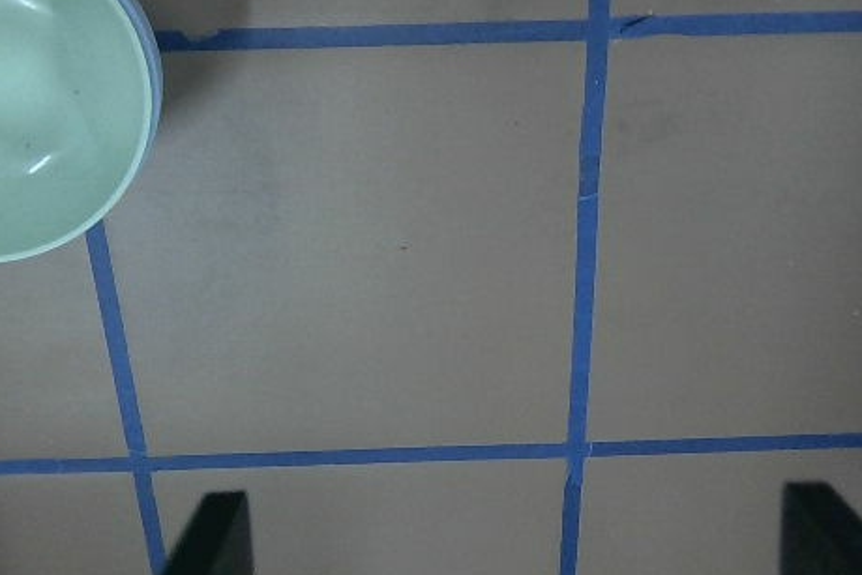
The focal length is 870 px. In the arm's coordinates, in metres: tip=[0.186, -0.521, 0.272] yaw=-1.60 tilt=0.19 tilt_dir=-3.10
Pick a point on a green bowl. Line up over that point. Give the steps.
Green bowl: at (2, 79)
Where the gripper would land: (462, 143)
Gap right in the picture ≈ -0.208 m
Gap up in the picture ≈ 0.040 m
Picture right, in the arm's axes = (cos(yaw), sin(yaw)) = (cos(-1.60), sin(-1.60)) = (-0.029, -1.000)
Picture up, in the arm's axes = (-sin(yaw), cos(yaw)) = (1.000, -0.029)
Move = gap right * picture right + gap up * picture up = -0.208 * (-0.029, -1.000) + 0.040 * (1.000, -0.029) = (0.046, 0.207) m
Target = tip + move = (0.186, -0.521) + (0.046, 0.207) = (0.232, -0.314) m
Distance to move = sqrt(0.046^2 + 0.207^2) = 0.212 m
Already lined up (within 0.02 m)? 0.212 >= 0.02, so no
